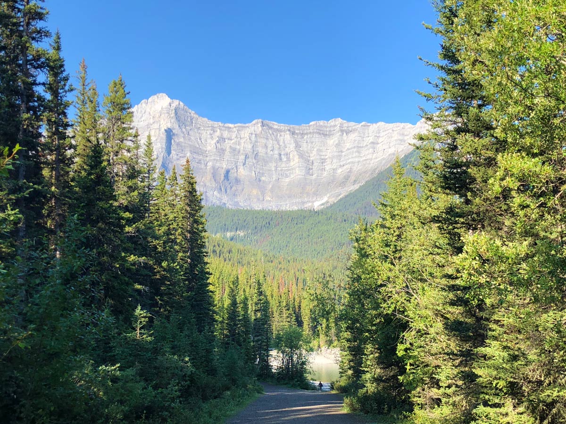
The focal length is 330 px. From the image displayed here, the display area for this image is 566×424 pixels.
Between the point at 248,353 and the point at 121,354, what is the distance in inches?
1593

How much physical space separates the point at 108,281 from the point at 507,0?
1850 cm

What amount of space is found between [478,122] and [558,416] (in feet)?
26.1

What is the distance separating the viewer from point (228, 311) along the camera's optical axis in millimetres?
49750

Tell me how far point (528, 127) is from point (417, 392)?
1326 cm

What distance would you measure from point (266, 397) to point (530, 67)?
3098cm

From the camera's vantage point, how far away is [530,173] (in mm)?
6973

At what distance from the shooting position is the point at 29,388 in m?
5.21

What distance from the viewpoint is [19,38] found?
16.3m

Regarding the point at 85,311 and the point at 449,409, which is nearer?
the point at 85,311

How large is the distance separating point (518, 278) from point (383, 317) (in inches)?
482

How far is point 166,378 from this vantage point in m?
14.8

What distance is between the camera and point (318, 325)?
65.4 meters

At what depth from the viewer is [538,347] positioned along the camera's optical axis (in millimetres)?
7328

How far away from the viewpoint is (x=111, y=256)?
17422 millimetres

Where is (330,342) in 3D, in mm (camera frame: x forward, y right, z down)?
(79250, 11475, 31571)

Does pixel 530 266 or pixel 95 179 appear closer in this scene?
pixel 530 266

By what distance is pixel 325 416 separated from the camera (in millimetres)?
17672

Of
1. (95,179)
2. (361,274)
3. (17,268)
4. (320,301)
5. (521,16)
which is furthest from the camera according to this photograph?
(320,301)

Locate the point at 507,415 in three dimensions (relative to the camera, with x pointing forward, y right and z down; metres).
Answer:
(7.97, 5.46, 4.95)

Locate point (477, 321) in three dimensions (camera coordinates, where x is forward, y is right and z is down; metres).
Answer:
(10.38, 6.17, 3.48)

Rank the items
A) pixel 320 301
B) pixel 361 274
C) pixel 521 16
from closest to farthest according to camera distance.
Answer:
pixel 521 16 → pixel 361 274 → pixel 320 301
